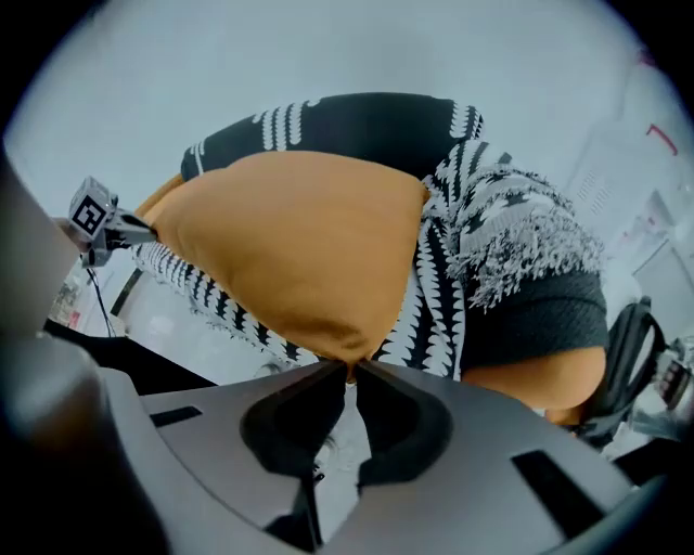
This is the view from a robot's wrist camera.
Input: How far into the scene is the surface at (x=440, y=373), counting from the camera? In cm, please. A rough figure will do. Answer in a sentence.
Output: Seen from the camera, the surface at (x=440, y=373) lies at a depth of 18 centimetres.
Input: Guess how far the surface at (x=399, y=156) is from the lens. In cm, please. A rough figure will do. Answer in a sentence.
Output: The z-distance from the camera to the surface at (x=399, y=156) is 41 centimetres.
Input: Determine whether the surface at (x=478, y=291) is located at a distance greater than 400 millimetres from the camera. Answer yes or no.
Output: no
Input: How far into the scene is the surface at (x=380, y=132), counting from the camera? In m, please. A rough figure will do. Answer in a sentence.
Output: Looking through the camera, the surface at (x=380, y=132) is about 0.38 metres away.
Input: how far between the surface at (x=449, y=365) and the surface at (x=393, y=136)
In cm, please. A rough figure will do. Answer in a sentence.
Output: The 3D distance between the surface at (x=449, y=365) and the surface at (x=393, y=136) comes to 56 centimetres.
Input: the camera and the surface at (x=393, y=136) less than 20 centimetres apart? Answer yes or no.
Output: no
